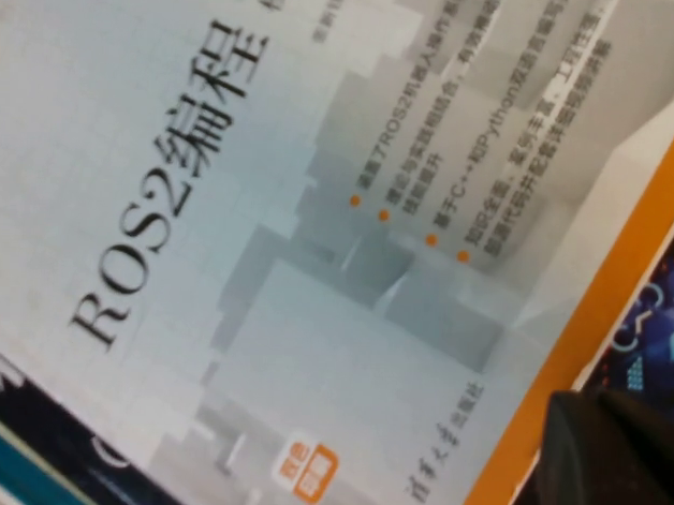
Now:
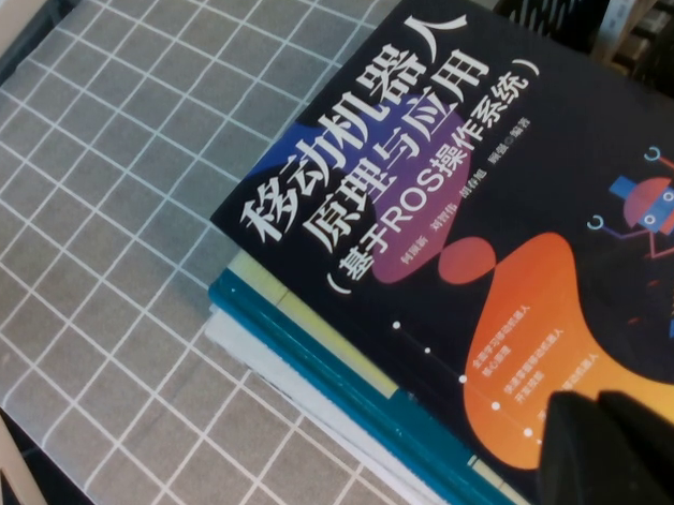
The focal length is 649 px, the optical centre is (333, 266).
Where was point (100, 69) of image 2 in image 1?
out of view
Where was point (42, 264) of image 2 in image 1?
out of view
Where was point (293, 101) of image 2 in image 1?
hidden
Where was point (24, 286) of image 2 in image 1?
out of view
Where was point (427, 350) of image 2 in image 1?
out of view
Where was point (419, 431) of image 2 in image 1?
out of view
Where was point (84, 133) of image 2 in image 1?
out of view
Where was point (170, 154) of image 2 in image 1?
out of view
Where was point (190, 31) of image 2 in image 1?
out of view
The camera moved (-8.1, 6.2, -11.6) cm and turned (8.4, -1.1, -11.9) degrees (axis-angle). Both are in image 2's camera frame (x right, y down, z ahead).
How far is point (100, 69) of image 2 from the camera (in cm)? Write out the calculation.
In image 1: out of view, so can't triangulate
Estimated depth ~ 54.4 cm
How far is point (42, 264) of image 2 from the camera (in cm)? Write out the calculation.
In image 1: out of view, so can't triangulate
Estimated depth ~ 49.9 cm
